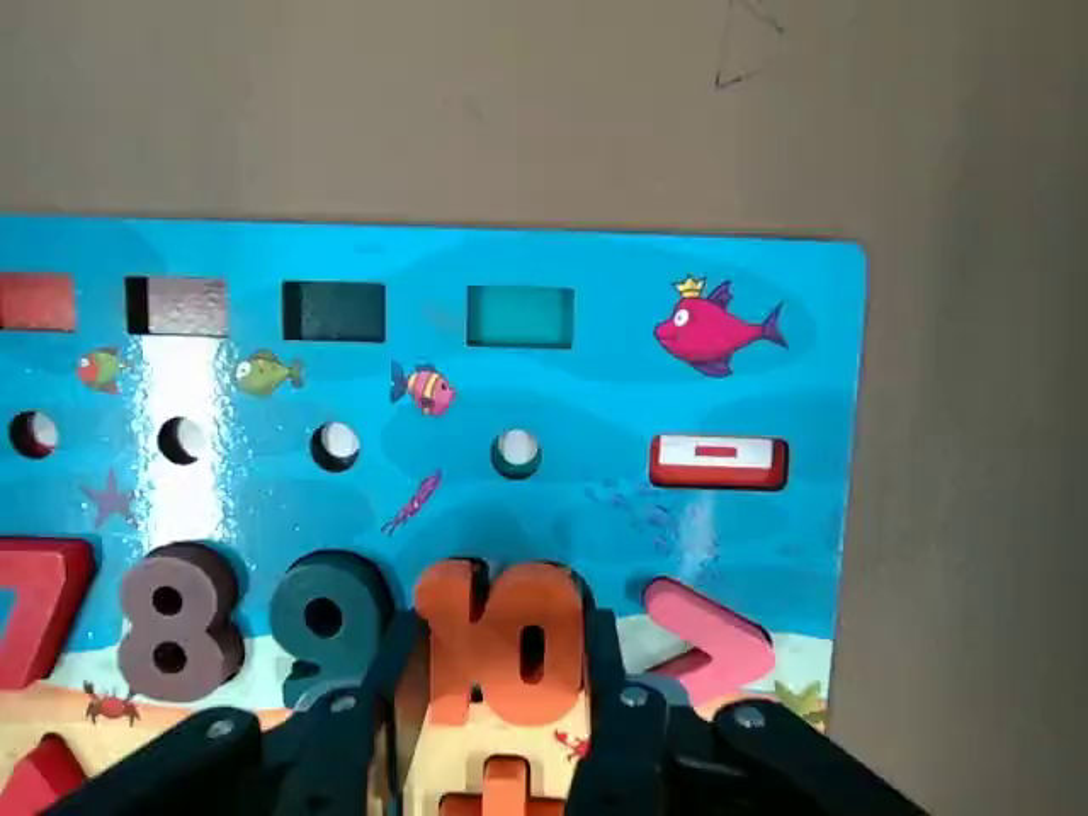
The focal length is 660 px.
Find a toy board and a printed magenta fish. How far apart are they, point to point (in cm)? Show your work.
Toy board: at (247, 398), depth: about 16.3 cm
Printed magenta fish: at (432, 391), depth: about 16.1 cm
Offset in the image plane: about 4.6 cm
Depth offset = 16.3 - 16.1 = 0.2 cm
Straight-line distance = sqrt(offset in the image plane^2 + depth offset^2) = sqrt(4.6^2 + 0.2^2) = 4.6 cm
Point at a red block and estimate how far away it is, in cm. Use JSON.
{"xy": [46, 570], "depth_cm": 16.3}
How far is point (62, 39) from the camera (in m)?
0.157
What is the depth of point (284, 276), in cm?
15.9
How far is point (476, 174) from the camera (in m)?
0.158
